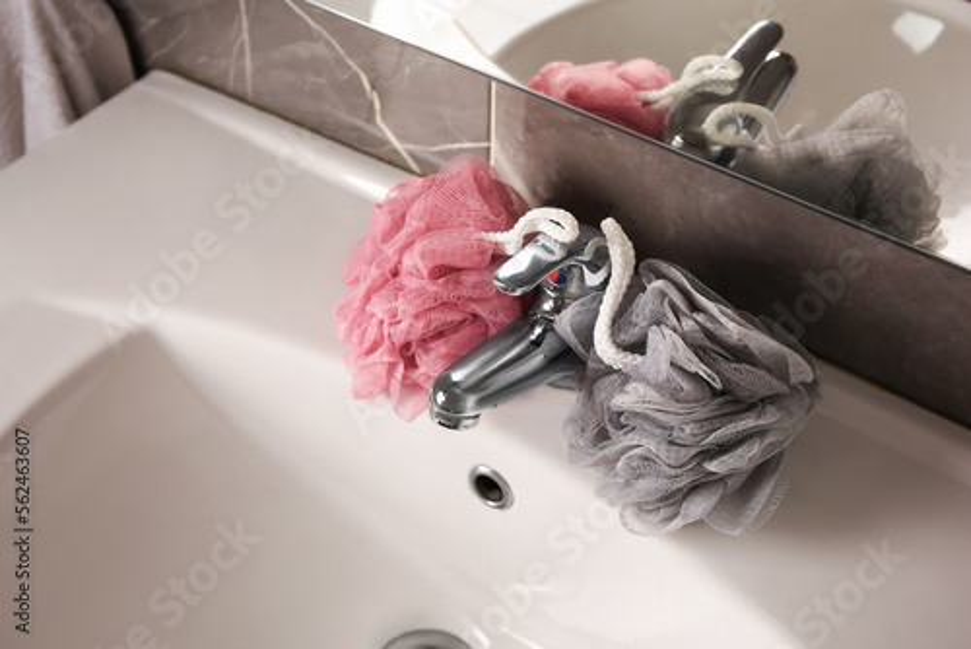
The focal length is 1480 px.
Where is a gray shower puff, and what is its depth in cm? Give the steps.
Pixel: (686, 407)
Edge pixels: (639, 267), (735, 533)
Span in the image = sqrt((735 - 639)**2 + (533 - 267)**2) = 283 px
Actual span ~ 11.9 cm
Distance from the camera = focal length * actual span / span in the image = 1480 * 11.9 / 283 = 62.2 cm
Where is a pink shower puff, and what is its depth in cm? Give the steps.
Pixel: (426, 282)
Edge pixels: (377, 397), (478, 158)
Span in the image = sqrt((478 - 377)**2 + (397 - 158)**2) = 259 px
Actual span ~ 12.0 cm
Distance from the camera = focal length * actual span / span in the image = 1480 * 12.0 / 259 = 68.6 cm
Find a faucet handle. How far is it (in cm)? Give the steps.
Pixel: (552, 261)
Edge pixels: (494, 276), (606, 251)
Span in the image = sqrt((606 - 494)**2 + (276 - 251)**2) = 115 px
Actual span ~ 4.8 cm
Distance from the camera = focal length * actual span / span in the image = 1480 * 4.8 / 115 = 61.8 cm
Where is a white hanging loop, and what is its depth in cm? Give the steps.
Pixel: (614, 298)
Edge pixels: (612, 366), (616, 222)
Span in the image = sqrt((616 - 612)**2 + (366 - 222)**2) = 144 px
Actual span ~ 6.2 cm
Distance from the camera = focal length * actual span / span in the image = 1480 * 6.2 / 144 = 63.7 cm
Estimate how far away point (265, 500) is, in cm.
75.1
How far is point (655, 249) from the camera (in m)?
0.730
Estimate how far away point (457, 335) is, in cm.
68.3
